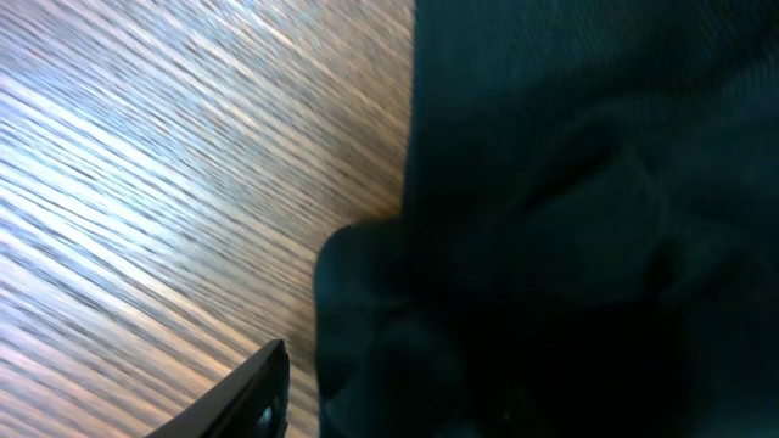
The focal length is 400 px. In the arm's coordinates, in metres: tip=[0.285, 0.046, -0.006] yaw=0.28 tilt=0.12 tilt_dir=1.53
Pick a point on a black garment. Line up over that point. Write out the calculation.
Black garment: pixel (550, 308)
Going straight down, the gripper lands at: (386, 359)
Error right in the picture: about 0.041 m
Error up in the picture: about 0.011 m
Picture right, in the arm's axes = (cos(yaw), sin(yaw)) = (cos(0.28), sin(0.28)) = (0.961, 0.276)
Picture up, in the arm's axes = (-sin(yaw), cos(yaw)) = (-0.276, 0.961)
Move = error right * picture right + error up * picture up = 0.041 * (0.961, 0.276) + 0.011 * (-0.276, 0.961) = (0.036, 0.022) m
Target = tip + move = (0.285, 0.046) + (0.036, 0.022) = (0.321, 0.068) m
Length of the move = sqrt(0.036^2 + 0.022^2) = 0.042 m
Already lined up (within 0.02 m)? 0.042 >= 0.02, so no
